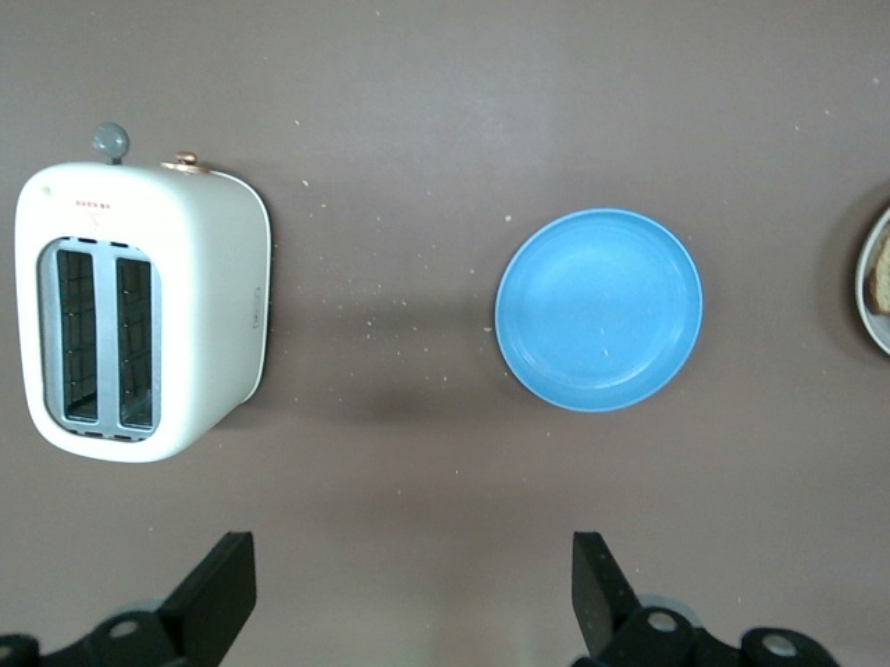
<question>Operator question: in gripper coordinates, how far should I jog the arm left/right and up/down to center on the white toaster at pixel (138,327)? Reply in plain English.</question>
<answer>The sideways and vertical offset from the gripper's axis to the white toaster at pixel (138,327) is 0.230m left and 0.050m up.</answer>
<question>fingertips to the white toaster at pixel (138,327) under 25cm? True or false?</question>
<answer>False.</answer>
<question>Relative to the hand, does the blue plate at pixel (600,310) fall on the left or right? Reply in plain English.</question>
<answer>The blue plate at pixel (600,310) is positioned to the gripper's right.</answer>
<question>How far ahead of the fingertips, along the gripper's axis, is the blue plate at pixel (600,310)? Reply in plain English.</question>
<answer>For the fingertips to be even with the blue plate at pixel (600,310), the arm must advance 0.375m.</answer>
